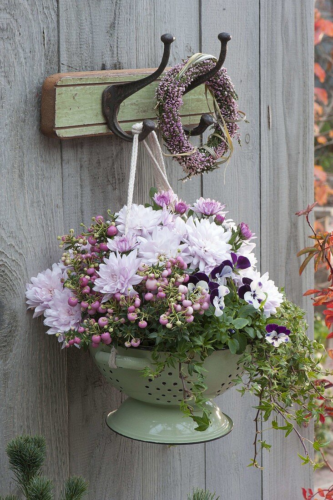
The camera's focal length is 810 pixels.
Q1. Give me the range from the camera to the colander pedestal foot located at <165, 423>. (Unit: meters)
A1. The depth is 1.167 m.

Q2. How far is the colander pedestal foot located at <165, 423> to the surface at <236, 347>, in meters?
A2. They're about 0.167 m apart.

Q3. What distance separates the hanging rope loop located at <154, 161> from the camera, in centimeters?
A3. Roughly 125.8 cm from the viewpoint.

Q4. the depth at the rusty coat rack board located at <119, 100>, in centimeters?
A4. Looks like 124.1 cm.

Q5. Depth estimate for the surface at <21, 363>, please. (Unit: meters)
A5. 1.201 m, roughly.

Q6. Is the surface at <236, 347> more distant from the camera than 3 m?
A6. Nope

